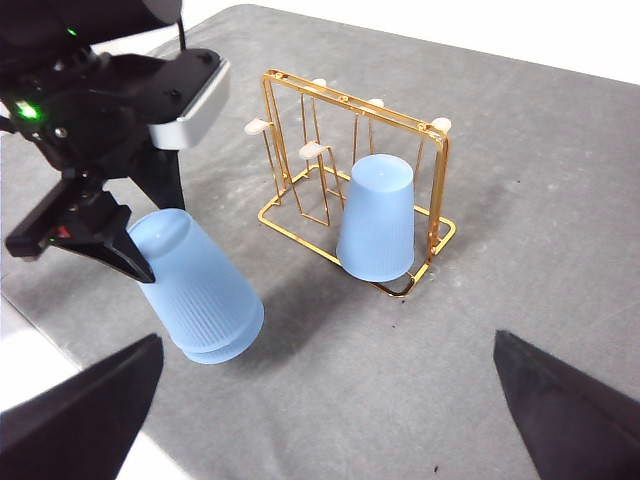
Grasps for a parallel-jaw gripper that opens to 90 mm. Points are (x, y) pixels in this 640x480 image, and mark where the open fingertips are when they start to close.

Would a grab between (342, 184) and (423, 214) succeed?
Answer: Yes

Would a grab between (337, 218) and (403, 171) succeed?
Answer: No

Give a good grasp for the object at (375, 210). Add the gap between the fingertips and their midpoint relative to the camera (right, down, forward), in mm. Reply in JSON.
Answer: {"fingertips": [[344, 187], [416, 215]], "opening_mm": 77, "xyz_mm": [47, -35, 416]}

